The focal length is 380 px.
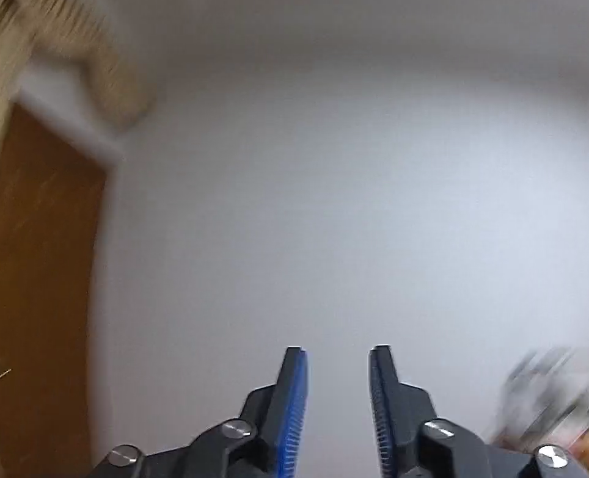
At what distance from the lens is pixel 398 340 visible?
5.525 feet

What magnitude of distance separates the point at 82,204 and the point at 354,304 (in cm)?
154.8

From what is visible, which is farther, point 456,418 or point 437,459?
point 456,418

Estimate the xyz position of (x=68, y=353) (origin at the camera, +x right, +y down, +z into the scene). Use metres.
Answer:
(-1.201, 0.573, 1.654)

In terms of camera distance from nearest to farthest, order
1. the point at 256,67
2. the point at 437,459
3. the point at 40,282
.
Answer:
the point at 437,459 → the point at 40,282 → the point at 256,67

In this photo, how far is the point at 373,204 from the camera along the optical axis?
1.845 m

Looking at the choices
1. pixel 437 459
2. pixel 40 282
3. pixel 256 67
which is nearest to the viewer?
pixel 437 459

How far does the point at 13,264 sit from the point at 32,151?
528mm

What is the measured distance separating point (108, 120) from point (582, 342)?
116.32 inches

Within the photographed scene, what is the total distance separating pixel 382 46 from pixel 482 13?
63.5 cm

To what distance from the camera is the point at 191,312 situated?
6.226 feet

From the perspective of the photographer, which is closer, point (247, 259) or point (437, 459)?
point (437, 459)

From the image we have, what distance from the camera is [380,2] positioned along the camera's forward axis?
1.683m

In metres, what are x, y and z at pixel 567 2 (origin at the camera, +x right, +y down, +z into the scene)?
(1.419, -1.329, 1.329)

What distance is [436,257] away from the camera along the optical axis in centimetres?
173.3

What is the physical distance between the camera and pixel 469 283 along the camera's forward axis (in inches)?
65.97

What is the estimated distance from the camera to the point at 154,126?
219.2cm

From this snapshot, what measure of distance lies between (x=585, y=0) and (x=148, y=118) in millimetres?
2703

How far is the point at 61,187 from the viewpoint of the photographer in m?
1.661

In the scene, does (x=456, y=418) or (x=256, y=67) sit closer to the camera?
(x=456, y=418)

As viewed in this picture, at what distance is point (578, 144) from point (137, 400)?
9.728ft

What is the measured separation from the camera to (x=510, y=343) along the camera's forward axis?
157.2 cm

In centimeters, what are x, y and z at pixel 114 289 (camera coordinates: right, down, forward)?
(-105.7, 28.2, 200.8)
